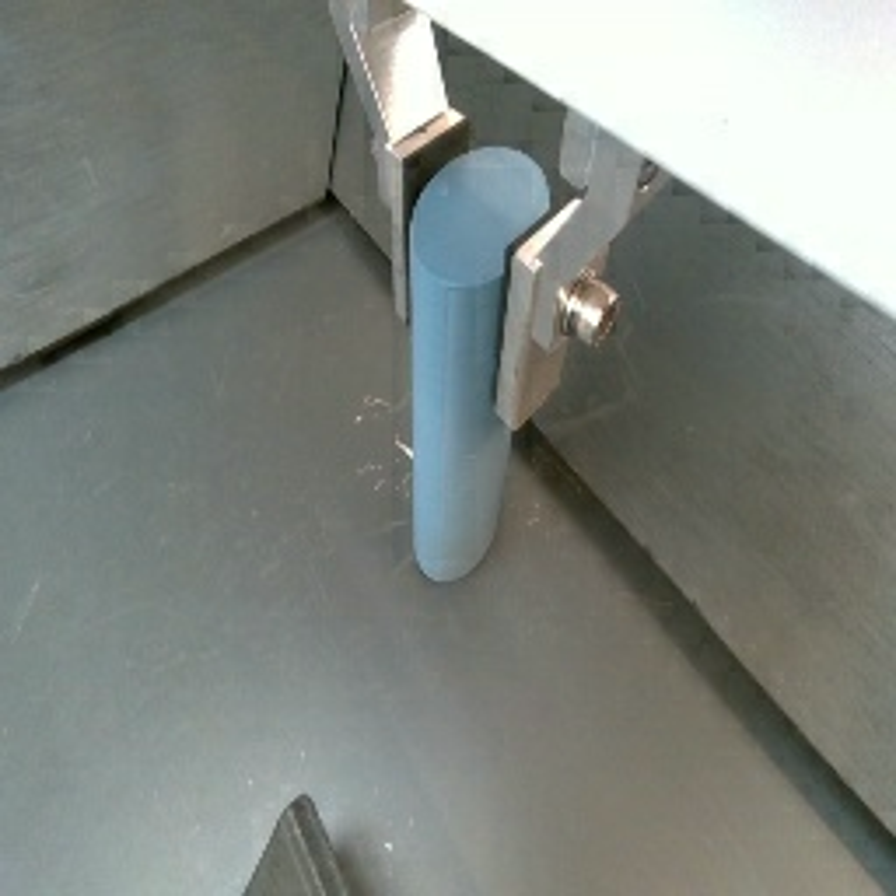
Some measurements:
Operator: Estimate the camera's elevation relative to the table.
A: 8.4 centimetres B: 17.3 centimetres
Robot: B
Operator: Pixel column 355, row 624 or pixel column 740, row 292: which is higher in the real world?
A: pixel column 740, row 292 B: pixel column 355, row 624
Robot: A
